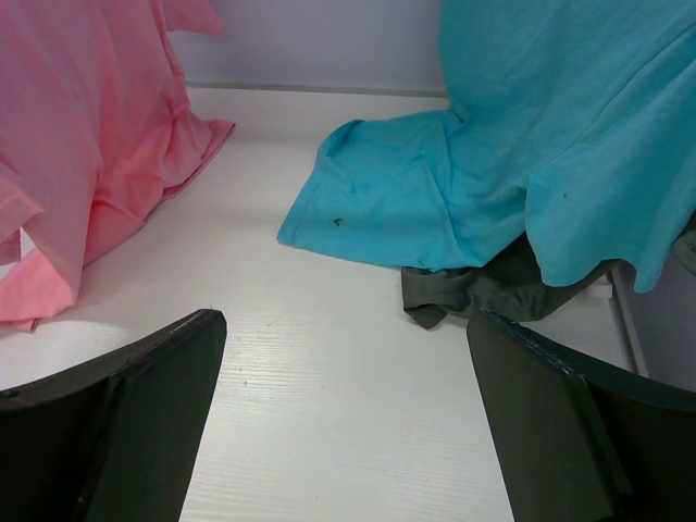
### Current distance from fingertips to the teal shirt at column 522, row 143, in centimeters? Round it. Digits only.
36

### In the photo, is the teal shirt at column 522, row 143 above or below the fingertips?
above

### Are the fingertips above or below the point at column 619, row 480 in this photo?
above

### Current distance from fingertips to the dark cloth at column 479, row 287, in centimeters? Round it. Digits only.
35

